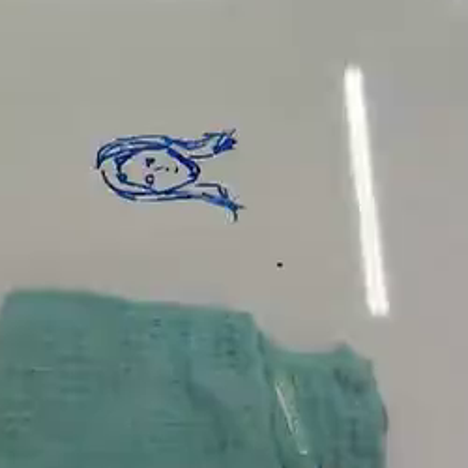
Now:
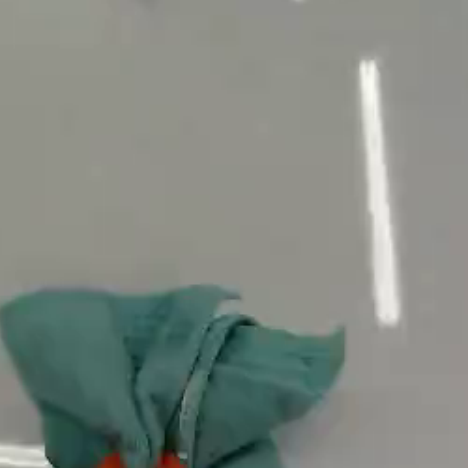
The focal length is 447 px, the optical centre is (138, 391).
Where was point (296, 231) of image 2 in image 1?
[253, 37]
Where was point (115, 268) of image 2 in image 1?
[105, 61]
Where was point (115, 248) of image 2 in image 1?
[105, 48]
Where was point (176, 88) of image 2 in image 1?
out of view
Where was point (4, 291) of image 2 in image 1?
[15, 76]
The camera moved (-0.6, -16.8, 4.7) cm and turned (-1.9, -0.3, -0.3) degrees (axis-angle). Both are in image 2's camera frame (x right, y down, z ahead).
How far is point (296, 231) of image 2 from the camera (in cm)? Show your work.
In image 1: (253, 37)
Lens distortion: small
Without the rotation = (253, 37) rotated by (1.9, 0.3, 0.3) degrees = (261, 12)
Shift in y = 12 - 231 = -219 px
Pixels from centre = 12 - 391 = -379 px
Depth = (focal length * move down - pixels from centre * move ahead) / shift = (447 * (-16.8) - (-379) * 4.7) / (-219) = (-7509.6 - (-1781.3)) / (-219) = -5728.3 / (-219) = 26.2 cm
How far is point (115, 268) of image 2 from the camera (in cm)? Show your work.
In image 1: (105, 61)
Lens distortion: small
Without the rotation = (105, 61) rotated by (1.9, 0.3, 0.3) degrees = (108, 37)
Shift in y = 37 - 268 = -231 px
Pixels from centre = 37 - 391 = -354 px
Depth = (focal length * move down - pixels from centre * move ahead) / shift = (447 * (-16.8) - (-354) * 4.7) / (-231) = (-7509.6 - (-1663.8)) / (-231) = -5845.8 / (-231) = 25.3 cm
